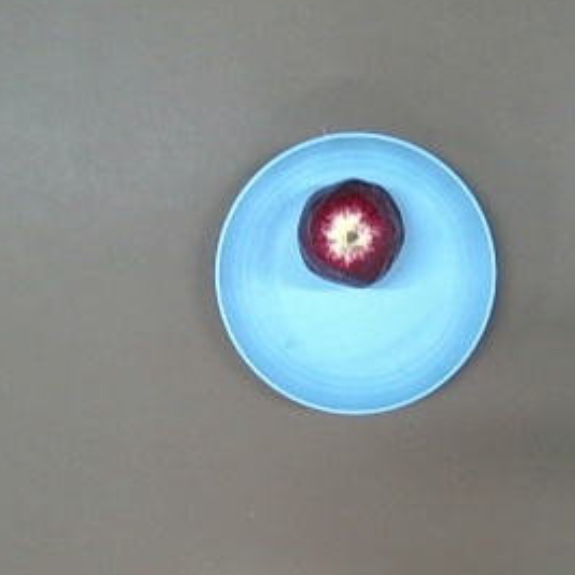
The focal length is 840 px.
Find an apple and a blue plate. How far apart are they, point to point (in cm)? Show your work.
Apple: pixel (352, 235), depth ≈ 52.7 cm
Blue plate: pixel (354, 334), depth ≈ 62.0 cm
Gap across the image ≈ 5.8 cm
Depth gap = 62.0 - 52.7 = 9.3 cm
Distance = √(gap across the image² + depth gap²) = √(5.8² + 9.3²) = 11.0 cm
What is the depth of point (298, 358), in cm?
62.3
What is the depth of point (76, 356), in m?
0.63
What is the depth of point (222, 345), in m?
0.63
